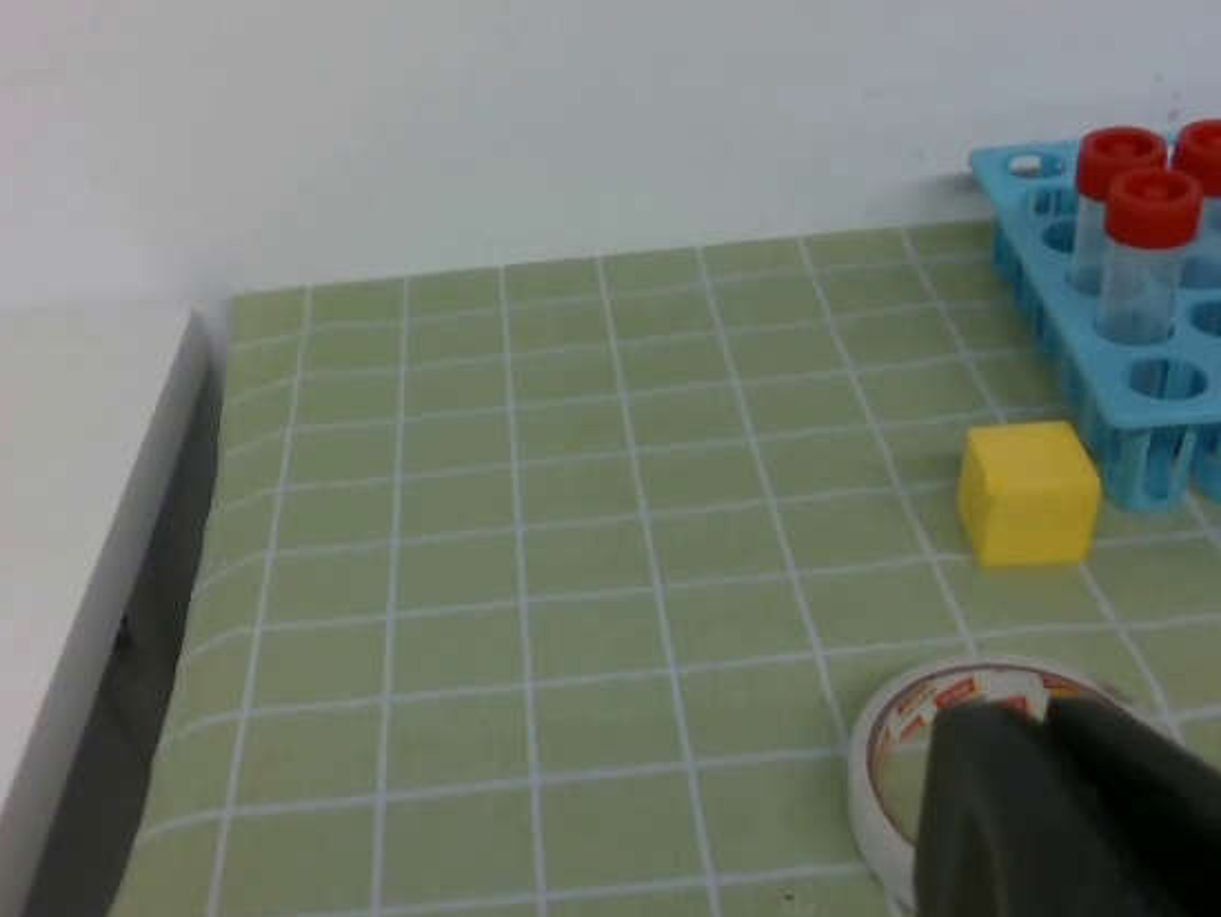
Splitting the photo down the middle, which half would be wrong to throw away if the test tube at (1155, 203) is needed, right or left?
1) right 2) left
1) right

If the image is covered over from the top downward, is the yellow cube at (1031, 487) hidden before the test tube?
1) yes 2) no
2) no

